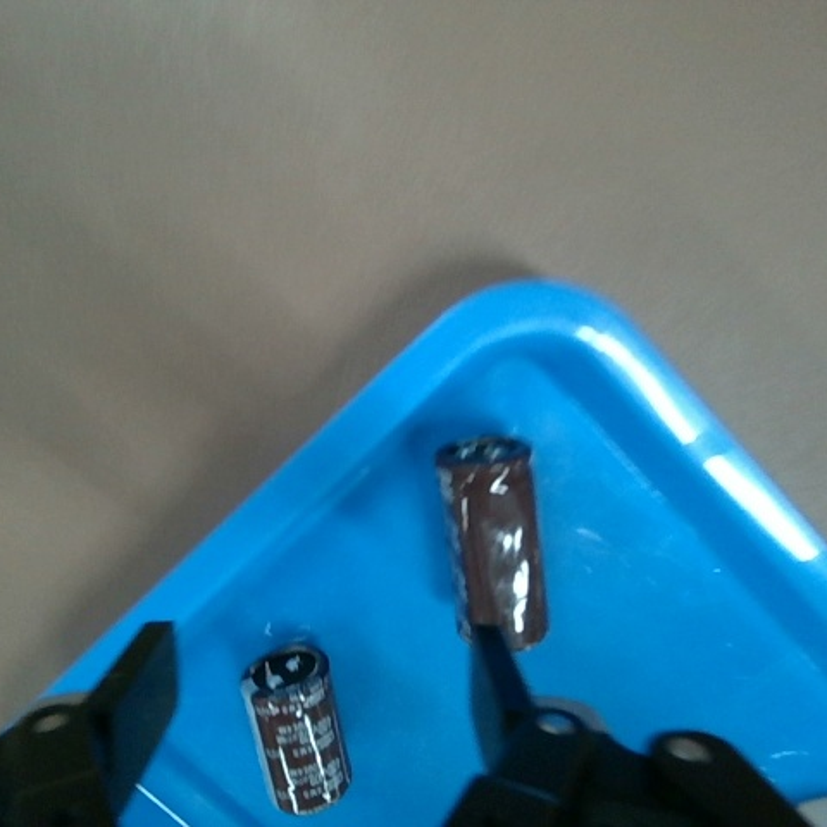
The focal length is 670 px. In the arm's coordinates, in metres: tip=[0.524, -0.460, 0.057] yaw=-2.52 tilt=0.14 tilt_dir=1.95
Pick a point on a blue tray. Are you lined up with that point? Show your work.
Blue tray: at (705, 612)
Going straight down, the gripper lands at: (339, 565)
Offset right in the image ≈ 0.122 m
Offset up in the image ≈ -0.016 m
Image right, in the arm's axes = (cos(yaw), sin(yaw)) = (cos(-2.52), sin(-2.52)) = (-0.813, -0.582)
Image up, in the arm's axes = (-sin(yaw), cos(yaw)) = (0.582, -0.813)
Move = offset right * image right + offset up * image up = 0.122 * (-0.813, -0.582) + (-0.016) * (0.582, -0.813) = (-0.108, -0.058) m
New position = tip + move = (0.524, -0.460) + (-0.108, -0.058) = (0.416, -0.518) m
Length of the move = sqrt((-0.108)^2 + (-0.058)^2) = 0.123 m
Lined up (within 0.02 m)? 0.123 >= 0.02, so no
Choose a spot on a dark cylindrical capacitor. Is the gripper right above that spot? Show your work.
Dark cylindrical capacitor: at (286, 684)
Going straight down, the gripper lands at: (339, 565)
Offset right in the image ≈ -0.016 m
Offset up in the image ≈ -0.033 m
Image right, in the arm's axes = (cos(yaw), sin(yaw)) = (cos(-2.52), sin(-2.52)) = (-0.813, -0.582)
Image up, in the arm's axes = (-sin(yaw), cos(yaw)) = (0.582, -0.813)
Move = offset right * image right + offset up * image up = -0.016 * (-0.813, -0.582) + (-0.033) * (0.582, -0.813) = (-0.006, 0.036) m
New position = tip + move = (0.524, -0.460) + (-0.006, 0.036) = (0.518, -0.424) m
Length of the move = sqrt((-0.006)^2 + 0.036^2) = 0.036 m
Lined up (within 0.02 m)? 0.036 >= 0.02, so no
